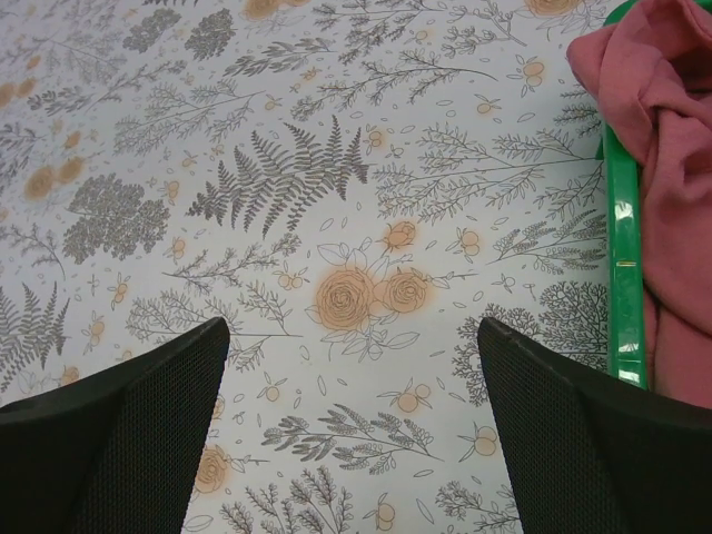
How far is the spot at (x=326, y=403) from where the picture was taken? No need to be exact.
0.27 m
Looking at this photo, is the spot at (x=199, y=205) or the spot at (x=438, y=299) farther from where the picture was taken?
the spot at (x=199, y=205)
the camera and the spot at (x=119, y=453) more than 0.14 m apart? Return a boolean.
false
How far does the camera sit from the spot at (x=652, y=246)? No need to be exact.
0.19 m
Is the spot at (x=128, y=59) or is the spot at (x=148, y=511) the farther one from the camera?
the spot at (x=128, y=59)
